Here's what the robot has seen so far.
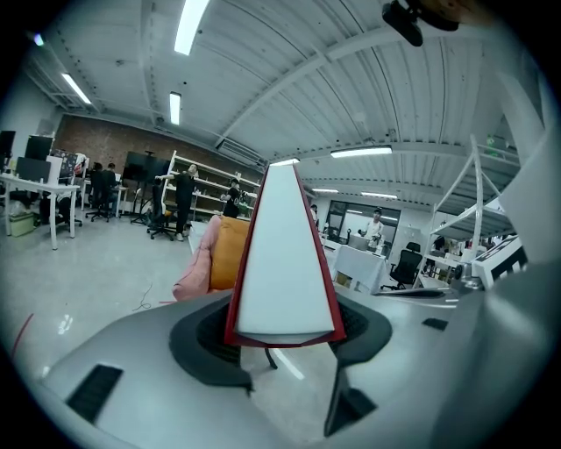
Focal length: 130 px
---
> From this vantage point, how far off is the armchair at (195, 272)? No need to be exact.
0.6 meters.
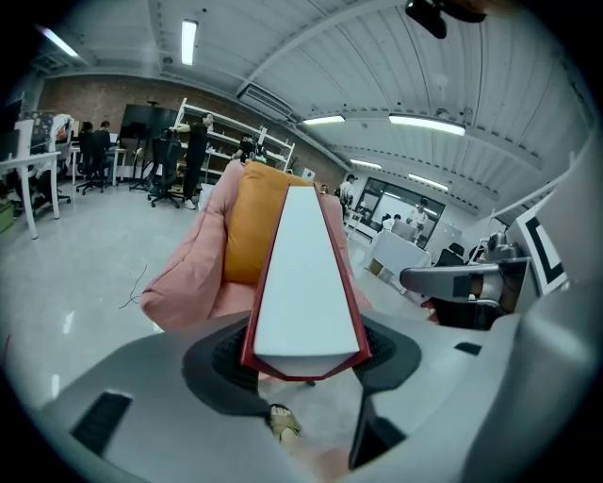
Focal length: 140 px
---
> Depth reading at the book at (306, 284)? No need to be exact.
0.1 meters.
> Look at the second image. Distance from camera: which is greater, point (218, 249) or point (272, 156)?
Point (272, 156).
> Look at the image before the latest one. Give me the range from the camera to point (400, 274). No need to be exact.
2.2 meters.
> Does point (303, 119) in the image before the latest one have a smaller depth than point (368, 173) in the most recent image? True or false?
True.
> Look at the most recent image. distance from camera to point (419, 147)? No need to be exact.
2.4 meters.
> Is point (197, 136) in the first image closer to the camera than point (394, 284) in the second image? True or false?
False.
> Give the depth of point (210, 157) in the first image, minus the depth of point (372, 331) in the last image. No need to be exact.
3.6 meters.
